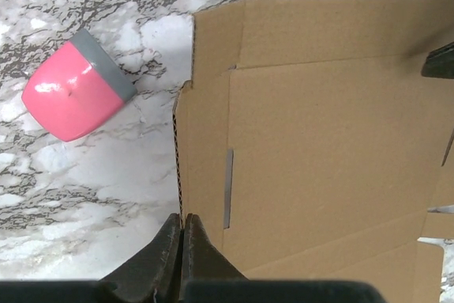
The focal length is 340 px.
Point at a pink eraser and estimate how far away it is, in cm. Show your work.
Position in the image: (78, 90)
Edges: (39, 122), (111, 60)
Size in the image = sqrt((111 - 39)**2 + (122 - 60)**2) = 95 px
Physical size ~ 5.1 cm
Depth = focal length * physical size / size in the image = 340 * 5.1 / 95 = 18.3 cm
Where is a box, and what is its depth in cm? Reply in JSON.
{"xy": [332, 144], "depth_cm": 20.5}
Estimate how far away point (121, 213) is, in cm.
22.6
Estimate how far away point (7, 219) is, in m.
0.21
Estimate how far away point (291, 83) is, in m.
0.17
